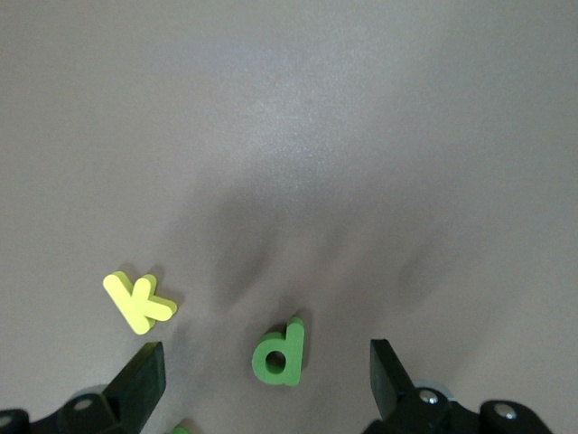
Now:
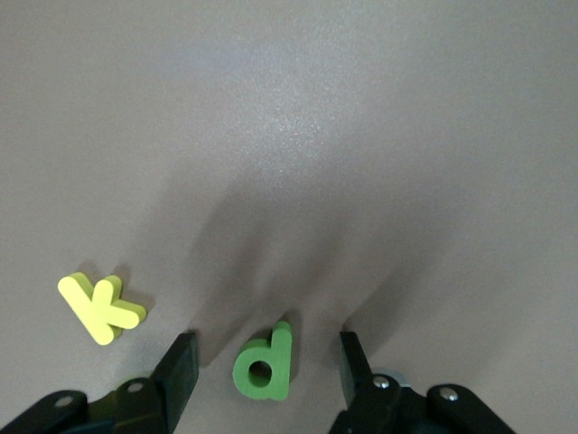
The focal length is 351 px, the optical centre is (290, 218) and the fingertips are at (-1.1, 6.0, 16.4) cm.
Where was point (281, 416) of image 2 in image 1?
[293, 400]
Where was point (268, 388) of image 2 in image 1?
[282, 375]
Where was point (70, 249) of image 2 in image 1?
[112, 250]
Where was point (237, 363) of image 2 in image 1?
[255, 353]
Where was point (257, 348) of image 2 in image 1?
[273, 340]
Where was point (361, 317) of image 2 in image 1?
[365, 314]
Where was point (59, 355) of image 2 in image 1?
[100, 343]
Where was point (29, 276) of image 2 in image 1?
[77, 273]
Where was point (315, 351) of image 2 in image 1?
[324, 344]
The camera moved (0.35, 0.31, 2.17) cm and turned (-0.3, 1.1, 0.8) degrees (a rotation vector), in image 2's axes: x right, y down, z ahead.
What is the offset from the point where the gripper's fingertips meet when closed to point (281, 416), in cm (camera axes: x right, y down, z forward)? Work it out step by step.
Match in image 1: (293, 400)
Lens distortion: small
Without the rotation = (293, 400) rotated by (0.3, -1.1, -0.8) degrees = (289, 398)
Parallax in y = 398 - 416 = -18 px
Pixels from centre = 398 - 218 = 180 px
Depth = (focal length × move down - pixels from centre × move ahead) / parallax = (351 × 0.31 - 180 × 2.17) / (-18) = (108.81 - 390.6) / (-18) = -281.79 / (-18) = 15.7 cm
Right of the camera = (x - centre x) × depth / focal length = (281 - 290) × 15.7 / 351 = -0.4 cm
Down from the camera = (y - centre y) × depth / focal length = (416 - 218) × 15.7 / 351 = 8.9 cm
From the fingertips = (right, down, depth) - fingertips = (-0.4, 8.9, 15.7) - (-1.1, 6.0, 16.4) = (0.7, 2.9, -0.7) cm
Between the fingers? no
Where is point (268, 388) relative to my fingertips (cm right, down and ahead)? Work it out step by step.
Match in image 1: (282, 375)
Lens distortion: small
Without the rotation = (282, 375) rotated by (0.3, -1.1, -0.8) degrees = (277, 373)
Parallax in y = 373 - 388 = -15 px
Pixels from centre = 373 - 218 = 155 px
Depth = (focal length × move down - pixels from centre × move ahead) / parallax = (351 × 0.31 - 155 × 2.17) / (-15) = (108.81 - 336.35) / (-15) = -227.54 / (-15) = 15.2 cm
Right of the camera = (x - centre x) × depth / focal length = (268 - 290) × 15.2 / 351 = -1.0 cm
Down from the camera = (y - centre y) × depth / focal length = (388 - 218) × 15.2 / 351 = 7.4 cm
From the fingertips = (right, down, depth) - fingertips = (-1.0, 7.4, 15.2) - (-1.1, 6.0, 16.4) = (0.1, 1.4, -1.2) cm
Between the fingers? maybe
